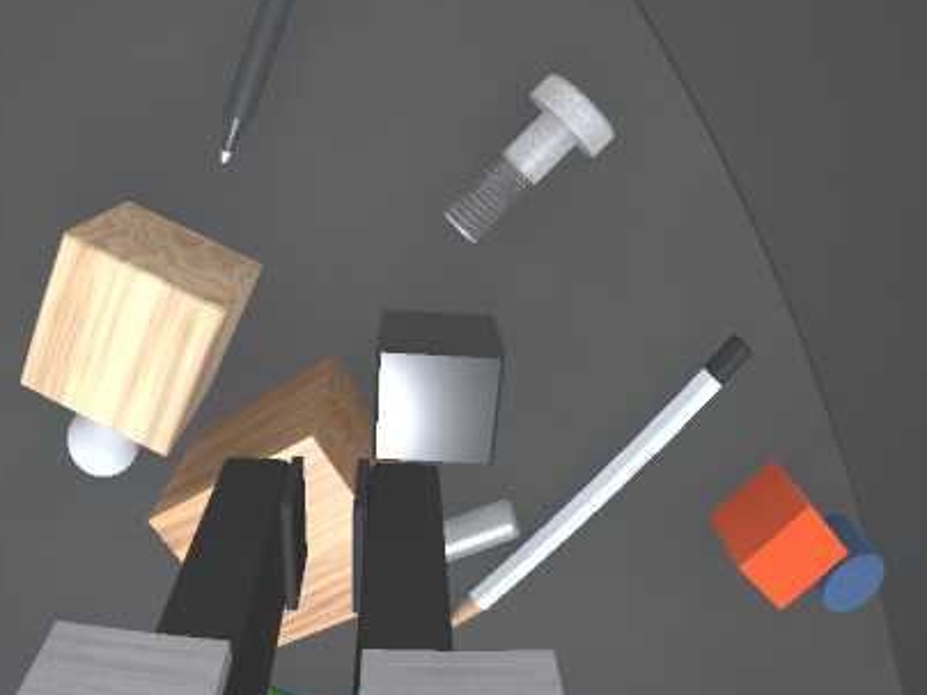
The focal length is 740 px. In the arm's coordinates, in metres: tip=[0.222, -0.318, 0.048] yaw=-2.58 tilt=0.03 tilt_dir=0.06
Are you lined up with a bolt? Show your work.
Bolt: at (533, 154)
Where the gripper would land: (365, 337)
Gap right in the picture ≈ 0.042 m
Gap up in the picture ≈ 0.057 m
Picture right, in the arm's axes = (cos(yaw), sin(yaw)) = (cos(-2.58), sin(-2.58)) = (-0.846, -0.533)
Picture up, in the arm's axes = (-sin(yaw), cos(yaw)) = (0.533, -0.846)
Move = gap right * picture right + gap up * picture up = 0.042 * (-0.846, -0.533) + 0.057 * (0.533, -0.846) = (-0.005, -0.071) m
Target = tip + move = (0.222, -0.318) + (-0.005, -0.071) = (0.217, -0.389) m
Length of the move = sqrt((-0.005)^2 + (-0.071)^2) = 0.071 m
Lined up (within 0.02 m)? 0.071 >= 0.02, so no
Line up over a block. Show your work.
Block: at (136, 322)
Where the gripper would land: (365, 337)
Gap right in the picture ≈ -0.051 m
Gap up in the picture ≈ 0.018 m
Picture right, in the arm's axes = (cos(yaw), sin(yaw)) = (cos(-2.58), sin(-2.58)) = (-0.846, -0.533)
Picture up, in the arm's axes = (-sin(yaw), cos(yaw)) = (0.533, -0.846)
Move = gap right * picture right + gap up * picture up = -0.051 * (-0.846, -0.533) + 0.018 * (0.533, -0.846) = (0.053, 0.012) m
Target = tip + move = (0.222, -0.318) + (0.053, 0.012) = (0.275, -0.306) m
Length of the move = sqrt(0.053^2 + 0.012^2) = 0.054 m
Lined up before the move (within 0.02 m)? 0.054 >= 0.02, so no
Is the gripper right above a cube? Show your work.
Cube: at (287, 427)
Where the gripper would land: (365, 337)
Gap right in the picture ≈ -0.017 m
Gap up in the picture ≈ -0.010 m
Picture right, in the arm's axes = (cos(yaw), sin(yaw)) = (cos(-2.58), sin(-2.58)) = (-0.846, -0.533)
Picture up, in the arm's axes = (-sin(yaw), cos(yaw)) = (0.533, -0.846)
Move = gap right * picture right + gap up * picture up = -0.017 * (-0.846, -0.533) + (-0.010) * (0.533, -0.846) = (0.009, 0.018) m
Target = tip + move = (0.222, -0.318) + (0.009, 0.018) = (0.231, -0.300) m
Length of the move = sqrt(0.009^2 + 0.018^2) = 0.02012 m
Lined up (within 0.02 m)? 0.02012 >= 0.02, so no
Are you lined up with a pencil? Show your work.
Pencil: at (611, 475)
Where the gripper would land: (365, 337)
Gap right in the picture ≈ 0.077 m
Gap up in the picture ≈ -0.039 m
Picture right, in the arm's axes = (cos(yaw), sin(yaw)) = (cos(-2.58), sin(-2.58)) = (-0.846, -0.533)
Picture up, in the arm's axes = (-sin(yaw), cos(yaw)) = (0.533, -0.846)
Move = gap right * picture right + gap up * picture up = 0.077 * (-0.846, -0.533) + (-0.039) * (0.533, -0.846) = (-0.086, -0.008) m
Target = tip + move = (0.222, -0.318) + (-0.086, -0.008) = (0.136, -0.326) m
Length of the move = sqrt((-0.086)^2 + (-0.008)^2) = 0.086 m
Lined up (within 0.02 m)? 0.086 >= 0.02, so no
